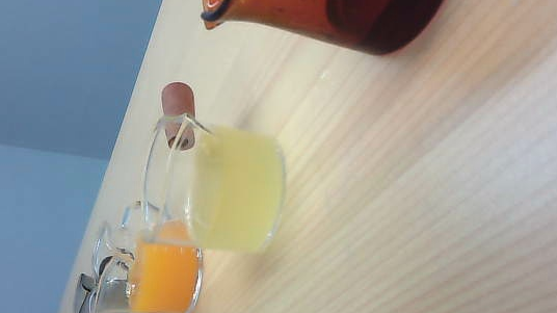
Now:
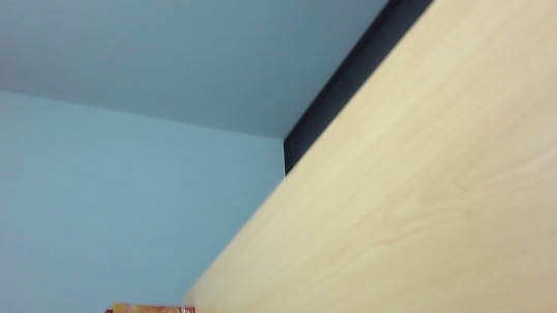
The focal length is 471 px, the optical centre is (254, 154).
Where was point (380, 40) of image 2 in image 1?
hidden
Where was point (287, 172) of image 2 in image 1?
hidden
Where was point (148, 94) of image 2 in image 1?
[40, 125]
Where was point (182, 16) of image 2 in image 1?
[67, 46]
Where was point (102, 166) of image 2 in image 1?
out of view
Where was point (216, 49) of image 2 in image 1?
[106, 79]
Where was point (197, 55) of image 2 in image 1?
[88, 86]
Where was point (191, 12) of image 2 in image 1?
[76, 43]
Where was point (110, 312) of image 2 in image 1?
out of view
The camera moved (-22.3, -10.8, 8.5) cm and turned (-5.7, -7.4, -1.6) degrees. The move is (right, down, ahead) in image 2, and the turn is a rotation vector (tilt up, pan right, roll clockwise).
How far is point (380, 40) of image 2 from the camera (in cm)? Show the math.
Match in image 1: hidden, so can't triangulate
Depth by eye ~ 211.5 cm
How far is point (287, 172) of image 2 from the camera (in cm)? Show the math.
Match in image 1: hidden, so can't triangulate
Depth by eye ~ 281.1 cm
